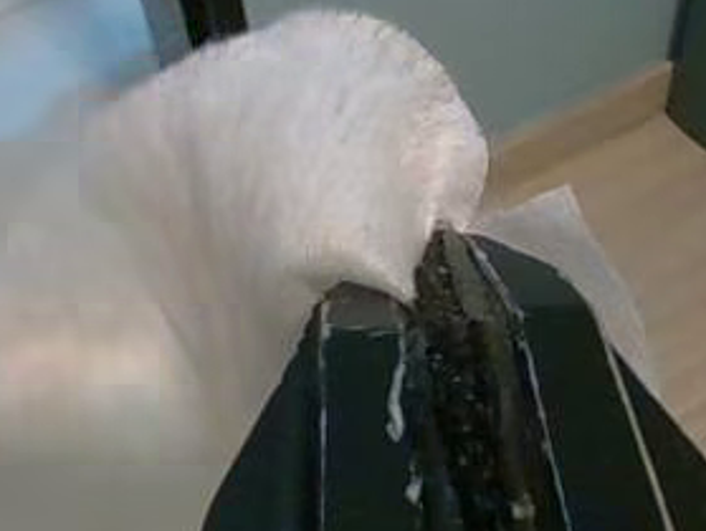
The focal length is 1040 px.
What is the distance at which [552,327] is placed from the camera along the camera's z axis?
0.260ft

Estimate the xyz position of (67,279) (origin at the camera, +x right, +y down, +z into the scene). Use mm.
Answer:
(-39, 2, 142)

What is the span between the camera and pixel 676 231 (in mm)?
965

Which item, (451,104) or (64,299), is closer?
(451,104)

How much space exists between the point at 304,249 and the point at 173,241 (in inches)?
1.43

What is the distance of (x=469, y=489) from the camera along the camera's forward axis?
0.068 m

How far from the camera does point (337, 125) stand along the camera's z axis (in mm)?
105

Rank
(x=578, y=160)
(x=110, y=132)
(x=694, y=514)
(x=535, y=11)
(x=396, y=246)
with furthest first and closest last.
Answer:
1. (x=578, y=160)
2. (x=535, y=11)
3. (x=110, y=132)
4. (x=396, y=246)
5. (x=694, y=514)

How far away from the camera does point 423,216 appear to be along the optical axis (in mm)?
98

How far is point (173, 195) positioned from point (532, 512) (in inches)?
2.88

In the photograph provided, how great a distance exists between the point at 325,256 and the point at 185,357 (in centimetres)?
4.7

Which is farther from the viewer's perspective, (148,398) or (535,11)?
(535,11)

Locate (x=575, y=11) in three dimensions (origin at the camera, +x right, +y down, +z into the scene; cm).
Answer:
(18.9, -21.6, 86.6)

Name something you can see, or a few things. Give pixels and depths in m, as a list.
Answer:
- crumpled white tissue [231, 221]: 0.113 m

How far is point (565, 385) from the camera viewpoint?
74 mm

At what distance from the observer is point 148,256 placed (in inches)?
5.21

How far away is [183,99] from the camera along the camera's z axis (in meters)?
0.124
